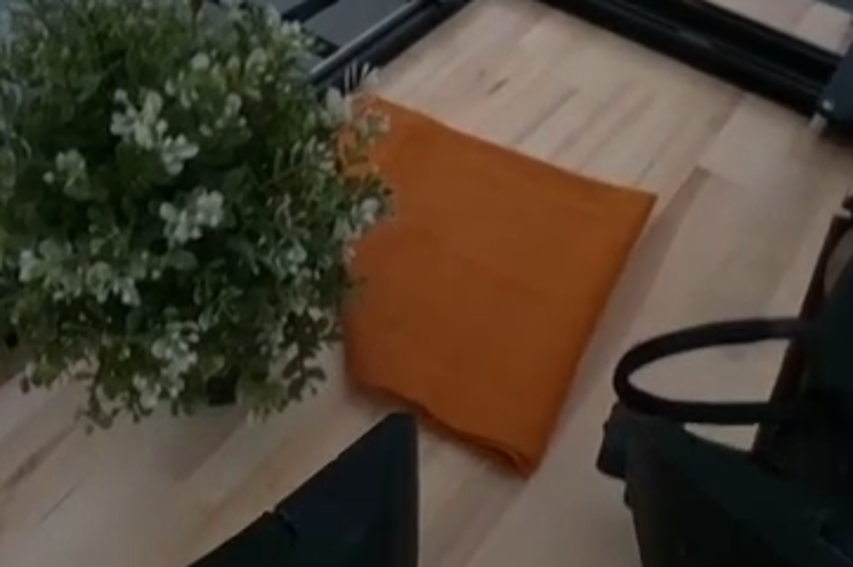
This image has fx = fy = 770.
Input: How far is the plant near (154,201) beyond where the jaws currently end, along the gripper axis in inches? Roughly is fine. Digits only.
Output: 7
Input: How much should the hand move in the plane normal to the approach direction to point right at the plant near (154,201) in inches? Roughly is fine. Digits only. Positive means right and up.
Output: -5, 0
